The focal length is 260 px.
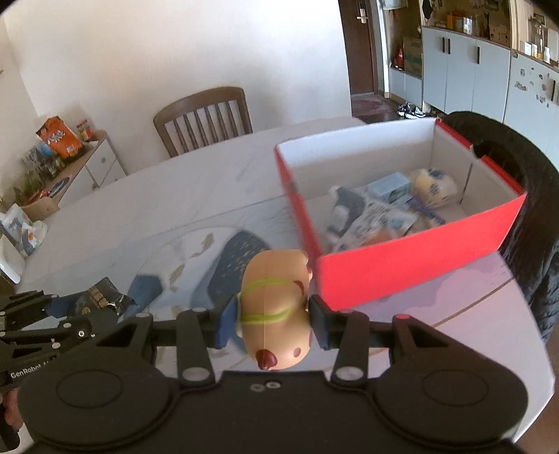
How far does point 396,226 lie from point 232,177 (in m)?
0.344

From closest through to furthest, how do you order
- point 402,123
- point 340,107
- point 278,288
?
point 278,288
point 402,123
point 340,107

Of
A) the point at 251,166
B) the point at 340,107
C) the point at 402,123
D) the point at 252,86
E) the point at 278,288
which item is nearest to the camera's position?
the point at 278,288

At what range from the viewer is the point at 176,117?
42.64 inches

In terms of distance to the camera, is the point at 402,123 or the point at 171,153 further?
the point at 171,153

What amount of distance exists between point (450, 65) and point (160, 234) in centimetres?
240.7

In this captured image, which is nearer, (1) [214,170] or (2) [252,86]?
(1) [214,170]

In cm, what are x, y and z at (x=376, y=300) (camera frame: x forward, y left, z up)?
(28.1, -11.8, -7.1)

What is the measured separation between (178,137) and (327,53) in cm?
85.6

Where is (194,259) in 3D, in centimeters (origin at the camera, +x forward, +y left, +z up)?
(38.1, 12.1, -3.1)

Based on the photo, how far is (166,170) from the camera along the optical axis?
0.608 meters

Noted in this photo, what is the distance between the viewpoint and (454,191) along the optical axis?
31.8 cm

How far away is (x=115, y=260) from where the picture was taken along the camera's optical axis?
1.378 ft

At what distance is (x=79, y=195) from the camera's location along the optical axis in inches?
31.35

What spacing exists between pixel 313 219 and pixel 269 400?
34.7 cm

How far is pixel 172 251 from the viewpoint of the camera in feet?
1.326

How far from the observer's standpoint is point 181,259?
0.387 m

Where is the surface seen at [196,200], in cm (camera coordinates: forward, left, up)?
(48.5, 15.1, 7.4)

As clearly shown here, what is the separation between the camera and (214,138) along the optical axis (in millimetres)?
1224

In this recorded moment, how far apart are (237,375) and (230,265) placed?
30.9 cm

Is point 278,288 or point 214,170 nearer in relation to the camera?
point 278,288

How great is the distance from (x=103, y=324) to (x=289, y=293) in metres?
0.155

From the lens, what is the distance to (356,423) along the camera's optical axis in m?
0.040
